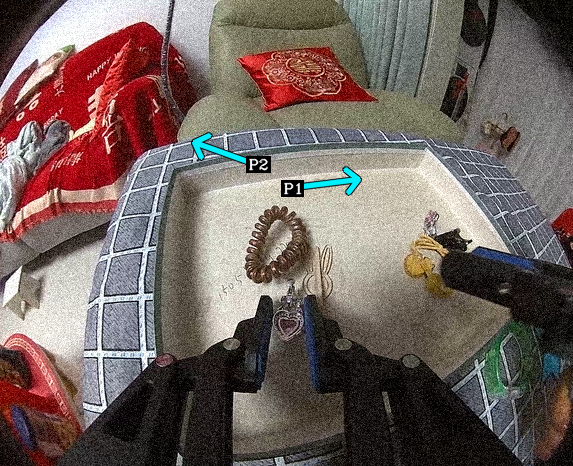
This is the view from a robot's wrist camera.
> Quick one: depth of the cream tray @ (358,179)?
about 0.213 m
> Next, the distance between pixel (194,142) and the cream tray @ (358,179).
about 0.218 m
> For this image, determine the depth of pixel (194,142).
about 0.258 m
